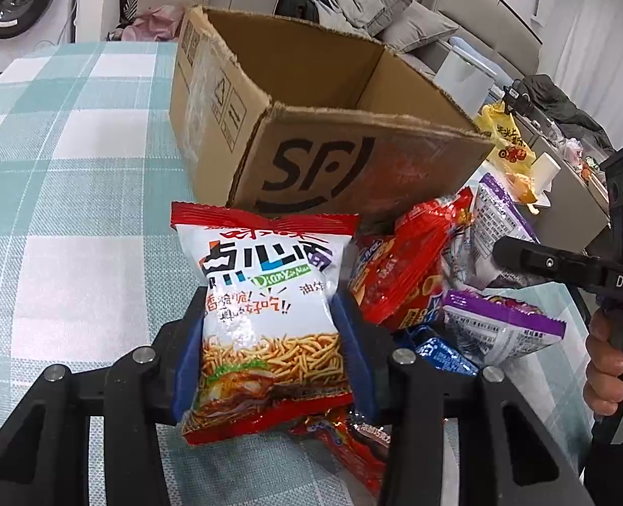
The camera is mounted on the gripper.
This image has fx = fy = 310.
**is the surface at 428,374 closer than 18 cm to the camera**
yes

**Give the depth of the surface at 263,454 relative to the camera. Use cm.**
It's 13.3 cm away.

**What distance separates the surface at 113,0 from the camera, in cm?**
Roughly 95.5 cm.

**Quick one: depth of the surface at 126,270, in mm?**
159 mm, roughly.

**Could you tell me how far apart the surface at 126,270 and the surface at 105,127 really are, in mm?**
Looks like 153 mm.

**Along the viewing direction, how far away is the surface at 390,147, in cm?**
15.6 cm or so.

